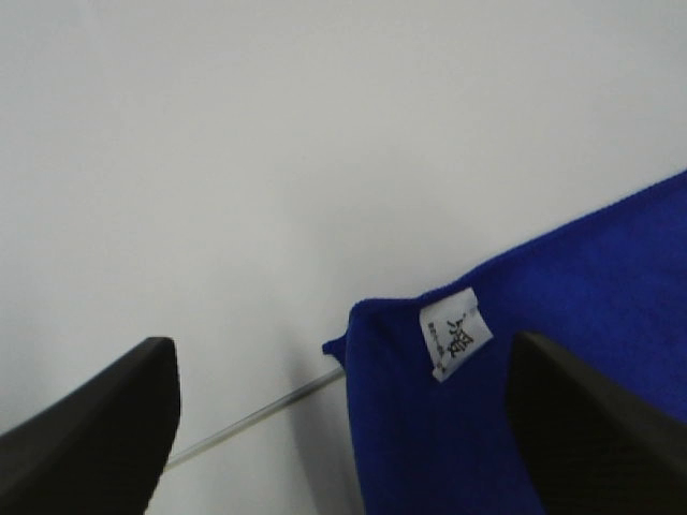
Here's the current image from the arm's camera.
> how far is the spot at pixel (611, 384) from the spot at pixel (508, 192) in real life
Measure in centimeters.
about 15.9 cm
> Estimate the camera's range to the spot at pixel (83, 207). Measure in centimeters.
about 30.1 cm
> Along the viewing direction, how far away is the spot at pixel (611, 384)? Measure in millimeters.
about 94 mm
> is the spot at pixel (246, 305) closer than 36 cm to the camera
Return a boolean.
true
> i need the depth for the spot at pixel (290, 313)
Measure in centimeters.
about 23.5 cm
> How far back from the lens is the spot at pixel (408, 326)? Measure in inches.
about 8.3 in
